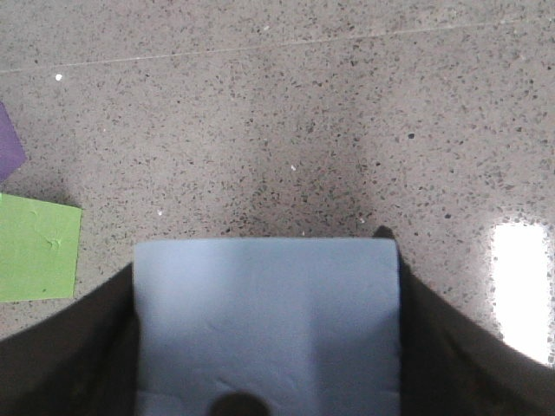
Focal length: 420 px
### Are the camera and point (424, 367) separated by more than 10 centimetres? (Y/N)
N

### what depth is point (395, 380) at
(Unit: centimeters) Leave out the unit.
9.0

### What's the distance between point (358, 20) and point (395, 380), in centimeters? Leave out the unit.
21.9

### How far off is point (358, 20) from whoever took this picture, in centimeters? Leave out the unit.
25.6

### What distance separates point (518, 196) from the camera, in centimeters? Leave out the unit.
21.1

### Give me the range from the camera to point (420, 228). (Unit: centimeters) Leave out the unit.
22.3

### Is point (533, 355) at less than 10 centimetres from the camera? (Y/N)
N

